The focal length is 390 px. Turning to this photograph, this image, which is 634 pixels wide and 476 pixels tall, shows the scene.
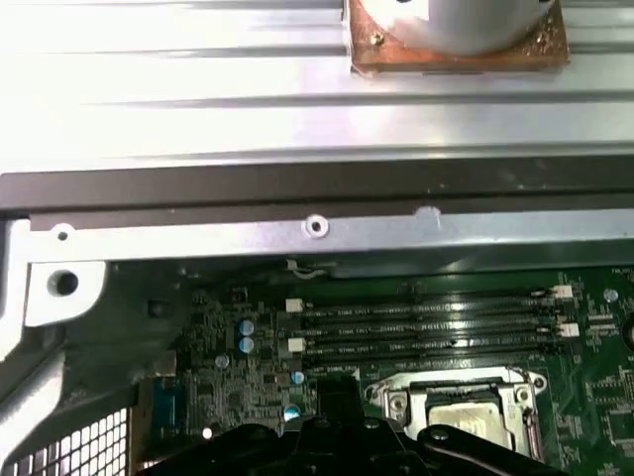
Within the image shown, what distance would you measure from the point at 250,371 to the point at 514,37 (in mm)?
282

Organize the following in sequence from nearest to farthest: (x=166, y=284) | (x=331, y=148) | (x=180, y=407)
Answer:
(x=166, y=284) < (x=180, y=407) < (x=331, y=148)

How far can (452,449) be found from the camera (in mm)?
103

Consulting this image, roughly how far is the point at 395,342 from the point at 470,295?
5.2cm

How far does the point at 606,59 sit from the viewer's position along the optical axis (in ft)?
0.94

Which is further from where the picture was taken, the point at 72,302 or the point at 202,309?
the point at 202,309

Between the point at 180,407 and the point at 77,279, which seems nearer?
the point at 77,279

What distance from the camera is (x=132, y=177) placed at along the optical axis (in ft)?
0.26

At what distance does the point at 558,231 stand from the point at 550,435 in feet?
0.62

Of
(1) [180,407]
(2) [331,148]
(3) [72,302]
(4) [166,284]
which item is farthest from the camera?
(2) [331,148]

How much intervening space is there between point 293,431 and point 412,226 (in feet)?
0.22

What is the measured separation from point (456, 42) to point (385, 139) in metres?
0.08

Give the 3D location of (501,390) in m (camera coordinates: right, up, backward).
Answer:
(0.101, -0.080, -0.212)

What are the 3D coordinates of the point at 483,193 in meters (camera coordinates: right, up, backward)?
(0.035, 0.010, -0.081)

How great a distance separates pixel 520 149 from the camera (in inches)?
10.70

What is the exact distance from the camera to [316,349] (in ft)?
0.71

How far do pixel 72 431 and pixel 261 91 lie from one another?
0.22 m

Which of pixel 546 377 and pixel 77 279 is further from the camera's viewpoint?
pixel 546 377

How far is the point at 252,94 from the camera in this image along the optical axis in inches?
10.68

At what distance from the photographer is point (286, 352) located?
0.21m

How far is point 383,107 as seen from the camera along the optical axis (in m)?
0.27

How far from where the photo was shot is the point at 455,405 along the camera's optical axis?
0.21 metres

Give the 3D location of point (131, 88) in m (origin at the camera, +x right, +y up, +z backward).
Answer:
(-0.126, 0.105, -0.268)
